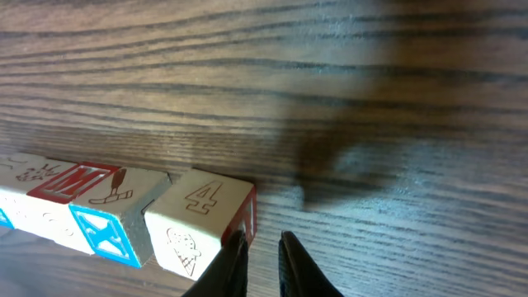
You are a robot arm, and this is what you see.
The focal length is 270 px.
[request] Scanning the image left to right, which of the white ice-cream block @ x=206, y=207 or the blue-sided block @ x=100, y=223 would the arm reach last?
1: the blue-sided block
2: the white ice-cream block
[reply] 2
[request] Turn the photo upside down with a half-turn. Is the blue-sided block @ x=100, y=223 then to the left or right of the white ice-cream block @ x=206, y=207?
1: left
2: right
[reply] 2
